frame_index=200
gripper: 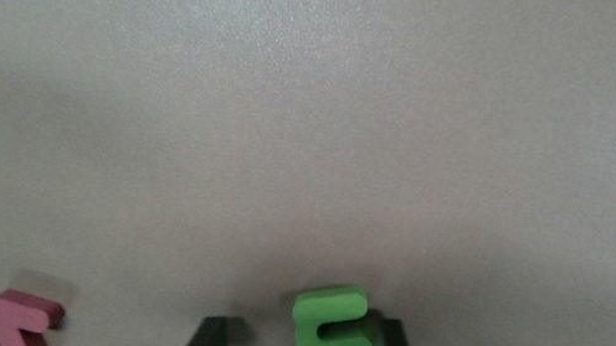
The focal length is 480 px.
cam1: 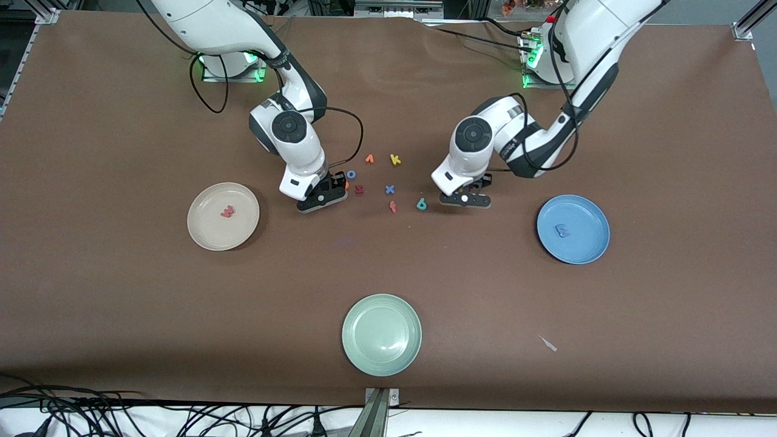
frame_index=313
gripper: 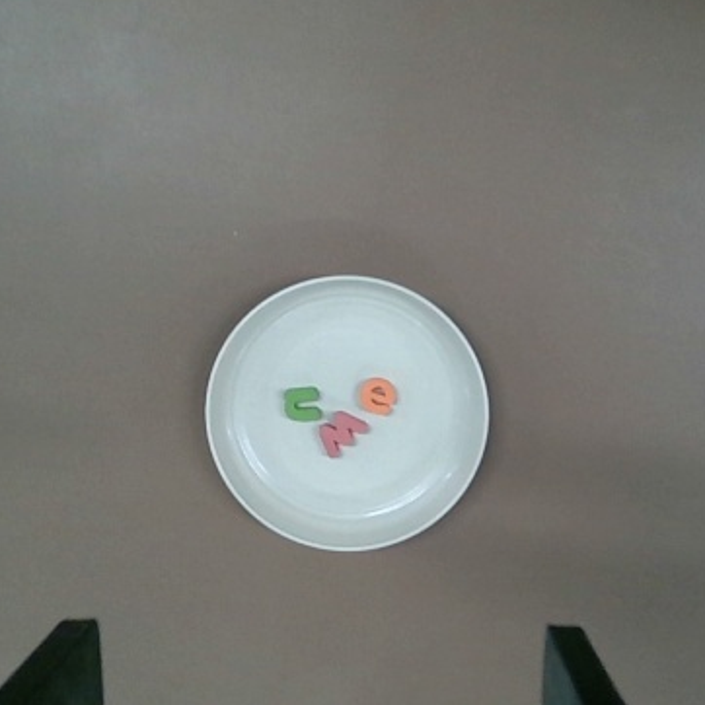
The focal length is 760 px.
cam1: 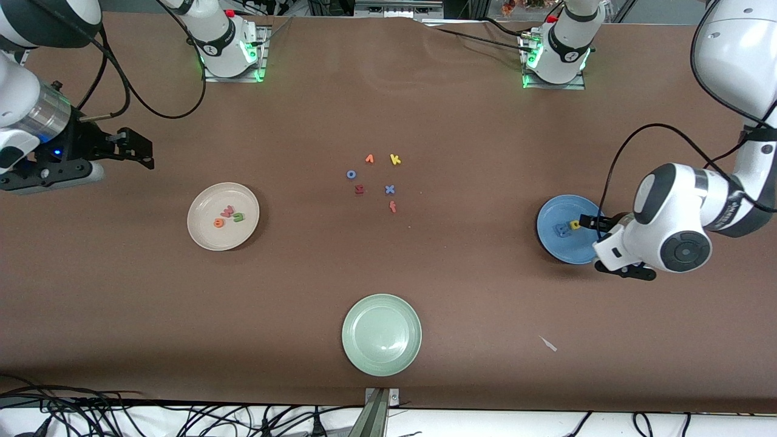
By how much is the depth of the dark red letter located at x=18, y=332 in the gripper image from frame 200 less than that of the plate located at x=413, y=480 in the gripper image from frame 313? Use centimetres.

40.0 cm.

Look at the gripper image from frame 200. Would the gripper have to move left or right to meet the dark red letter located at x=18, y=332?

Left.

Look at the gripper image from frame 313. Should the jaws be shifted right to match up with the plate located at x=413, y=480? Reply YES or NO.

YES.

